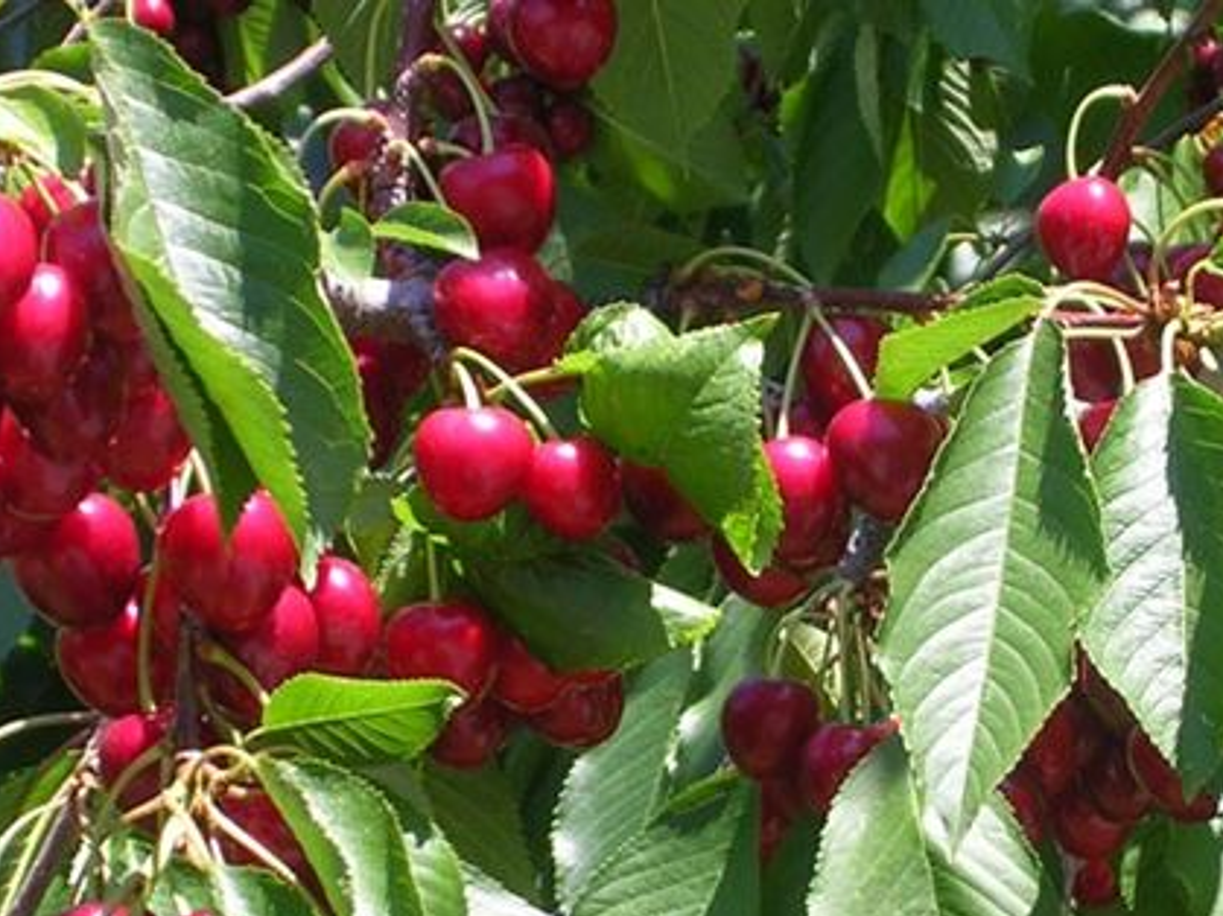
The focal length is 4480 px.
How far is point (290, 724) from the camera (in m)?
0.774
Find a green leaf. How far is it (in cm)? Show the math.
Location: (234, 278)
Edge pixels: (124, 21), (334, 529)
Size in the image = √((334 - 124)² + (529 - 21)²) = 550 px
Real size ≈ 9.3 cm
Distance = focal length × real size / size in the image = 4480 × 9.3 / 550 = 75.8 cm
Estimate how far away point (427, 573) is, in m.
0.900
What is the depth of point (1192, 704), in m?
0.774
